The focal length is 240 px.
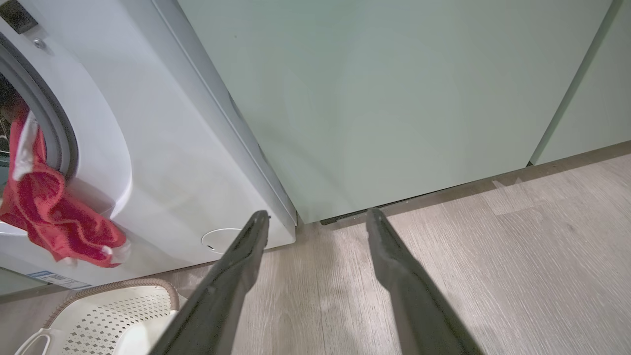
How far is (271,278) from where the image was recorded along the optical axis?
1.620ft

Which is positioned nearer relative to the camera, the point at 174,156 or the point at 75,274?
the point at 174,156

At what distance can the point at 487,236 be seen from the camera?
17.36 inches

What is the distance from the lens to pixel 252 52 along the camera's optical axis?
0.218 m

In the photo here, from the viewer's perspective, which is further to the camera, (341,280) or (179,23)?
(341,280)

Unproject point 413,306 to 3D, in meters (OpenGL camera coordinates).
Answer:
(0.027, -0.034, -0.064)

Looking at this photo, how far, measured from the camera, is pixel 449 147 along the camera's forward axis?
350 mm

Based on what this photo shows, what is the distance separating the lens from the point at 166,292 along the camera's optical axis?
0.394 metres

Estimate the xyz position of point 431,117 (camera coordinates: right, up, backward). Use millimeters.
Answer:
(147, 79, -304)

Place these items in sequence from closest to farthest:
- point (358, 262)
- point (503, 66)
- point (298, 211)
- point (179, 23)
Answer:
1. point (179, 23)
2. point (503, 66)
3. point (298, 211)
4. point (358, 262)

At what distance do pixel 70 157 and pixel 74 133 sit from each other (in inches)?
1.74

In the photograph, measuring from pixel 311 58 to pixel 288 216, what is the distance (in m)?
0.305

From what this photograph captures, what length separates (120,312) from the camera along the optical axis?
0.459 meters

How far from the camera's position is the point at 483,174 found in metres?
0.409

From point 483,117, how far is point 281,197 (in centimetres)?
32.9

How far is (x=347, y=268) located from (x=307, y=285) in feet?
0.278

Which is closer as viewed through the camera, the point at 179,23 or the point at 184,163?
the point at 179,23

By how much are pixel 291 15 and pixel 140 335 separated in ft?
2.087

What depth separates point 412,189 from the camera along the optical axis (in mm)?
419

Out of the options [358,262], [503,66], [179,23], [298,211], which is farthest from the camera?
[358,262]

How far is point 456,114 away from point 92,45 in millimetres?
386

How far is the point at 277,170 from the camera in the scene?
0.337 m

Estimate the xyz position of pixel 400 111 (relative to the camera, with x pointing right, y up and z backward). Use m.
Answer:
(0.102, 0.083, -0.289)
